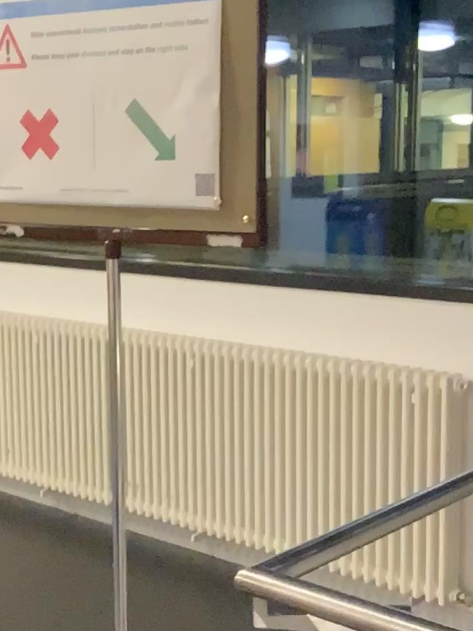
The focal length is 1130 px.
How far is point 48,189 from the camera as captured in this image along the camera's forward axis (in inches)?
64.6

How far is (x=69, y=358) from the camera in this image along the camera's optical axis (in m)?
4.63

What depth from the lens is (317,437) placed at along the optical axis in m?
3.91

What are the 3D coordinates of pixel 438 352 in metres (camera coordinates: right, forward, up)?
(0.64, 3.68, -0.12)

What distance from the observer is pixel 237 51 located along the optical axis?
4.77 ft

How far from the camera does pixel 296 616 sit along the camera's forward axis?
60.5 inches

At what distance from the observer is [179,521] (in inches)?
171

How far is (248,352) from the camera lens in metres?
4.04

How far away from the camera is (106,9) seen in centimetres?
155

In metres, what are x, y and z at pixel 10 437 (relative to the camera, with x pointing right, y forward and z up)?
(-0.99, 4.90, -0.54)

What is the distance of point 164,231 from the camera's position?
157 centimetres
